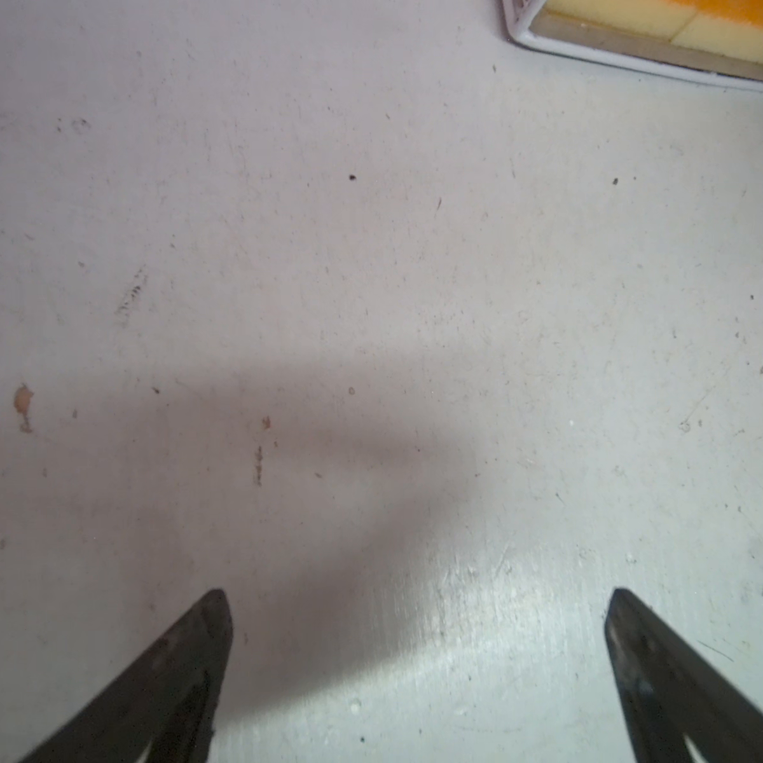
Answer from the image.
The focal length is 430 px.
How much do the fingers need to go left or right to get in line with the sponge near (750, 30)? 13.5 centimetres to the right.
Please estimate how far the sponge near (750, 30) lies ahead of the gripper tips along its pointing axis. 14.6 centimetres.
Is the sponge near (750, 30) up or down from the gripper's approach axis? Up.
